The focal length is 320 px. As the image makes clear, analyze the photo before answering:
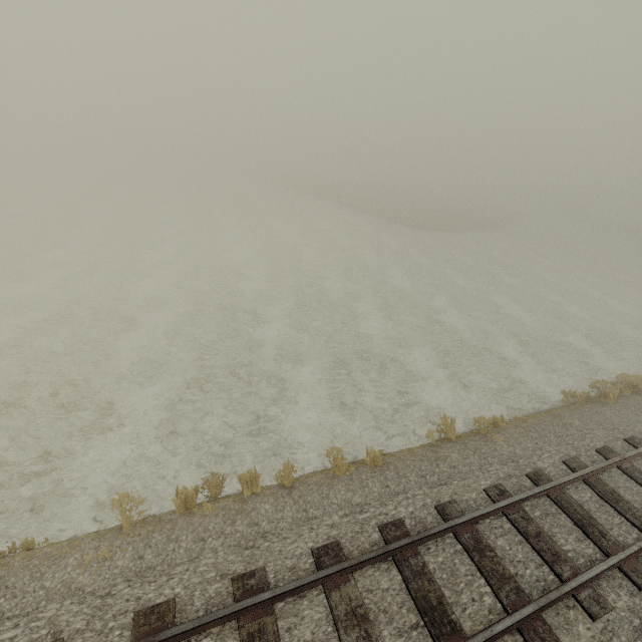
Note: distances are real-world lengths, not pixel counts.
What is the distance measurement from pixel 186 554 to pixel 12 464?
17.8 feet

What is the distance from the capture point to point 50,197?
30781mm

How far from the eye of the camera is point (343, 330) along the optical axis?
49.5 ft

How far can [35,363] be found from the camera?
35.7ft

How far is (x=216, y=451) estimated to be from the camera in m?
8.55

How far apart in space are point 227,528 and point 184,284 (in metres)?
14.1

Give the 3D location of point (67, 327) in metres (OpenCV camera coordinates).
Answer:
(-10.18, 0.26, 12.90)

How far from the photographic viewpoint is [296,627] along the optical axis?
16.2 feet

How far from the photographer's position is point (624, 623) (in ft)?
18.1

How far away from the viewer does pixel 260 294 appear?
689 inches

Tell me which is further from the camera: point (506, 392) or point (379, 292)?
point (379, 292)

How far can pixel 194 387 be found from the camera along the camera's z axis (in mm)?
10609

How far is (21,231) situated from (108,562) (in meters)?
25.2

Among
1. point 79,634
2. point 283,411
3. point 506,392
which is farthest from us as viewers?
point 506,392

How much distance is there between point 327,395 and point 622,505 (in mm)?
7866

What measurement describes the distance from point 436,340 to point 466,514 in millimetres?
9315

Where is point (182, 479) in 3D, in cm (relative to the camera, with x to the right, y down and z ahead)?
(-337, 385, 778)

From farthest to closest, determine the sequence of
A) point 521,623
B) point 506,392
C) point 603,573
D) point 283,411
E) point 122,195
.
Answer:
point 122,195 → point 506,392 → point 283,411 → point 603,573 → point 521,623

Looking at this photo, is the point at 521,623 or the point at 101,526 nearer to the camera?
the point at 521,623

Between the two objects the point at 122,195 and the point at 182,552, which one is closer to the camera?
the point at 182,552

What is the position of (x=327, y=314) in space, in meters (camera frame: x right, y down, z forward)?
(0.33, -0.33, 16.31)

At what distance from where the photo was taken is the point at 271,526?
6.31m
